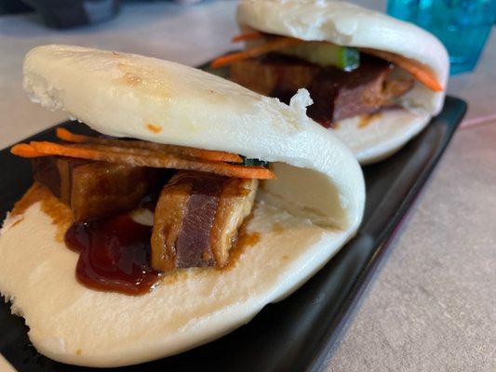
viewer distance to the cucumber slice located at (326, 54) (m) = 0.264
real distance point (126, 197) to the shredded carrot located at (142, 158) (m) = 0.021
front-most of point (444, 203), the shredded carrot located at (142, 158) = shredded carrot located at (142, 158)
